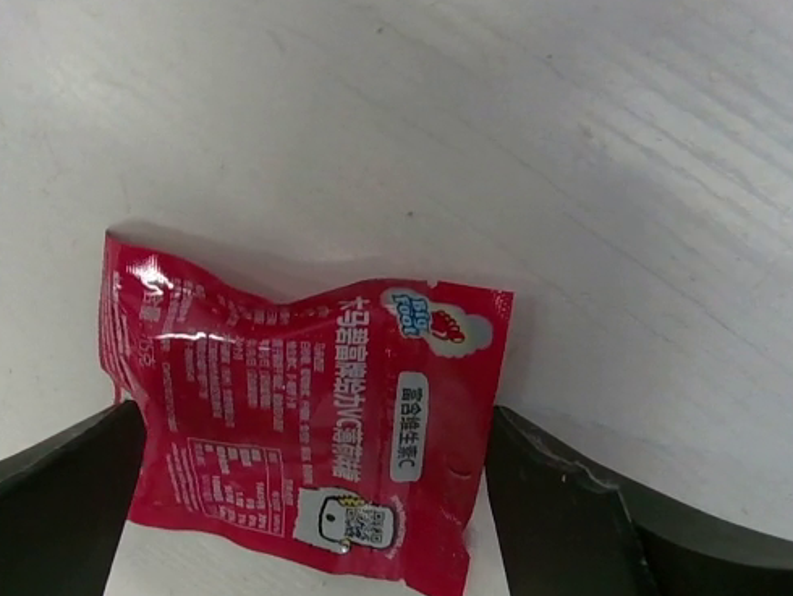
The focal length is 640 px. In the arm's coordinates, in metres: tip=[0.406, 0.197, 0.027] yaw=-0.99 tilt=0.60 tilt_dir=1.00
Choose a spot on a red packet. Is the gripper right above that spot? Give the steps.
Red packet: at (306, 420)
Going straight down, the gripper lands at: (311, 418)
Offset right in the picture ≈ 0.002 m
Offset up in the picture ≈ 0.005 m
Picture right, in the arm's axes = (cos(yaw), sin(yaw)) = (cos(-0.99), sin(-0.99)) = (0.549, -0.836)
Picture up, in the arm's axes = (-sin(yaw), cos(yaw)) = (0.836, 0.549)
Move = offset right × picture right + offset up × picture up = 0.002 × (0.549, -0.836) + 0.005 × (0.836, 0.549) = (0.005, 0.001) m
Goal = tip + move = (0.406, 0.197) + (0.005, 0.001) = (0.411, 0.198) m
Length of the move = √(0.005² + 0.001²) = 0.005 m
Lined up (within 0.02 m)? 0.005 < 0.02, so yes
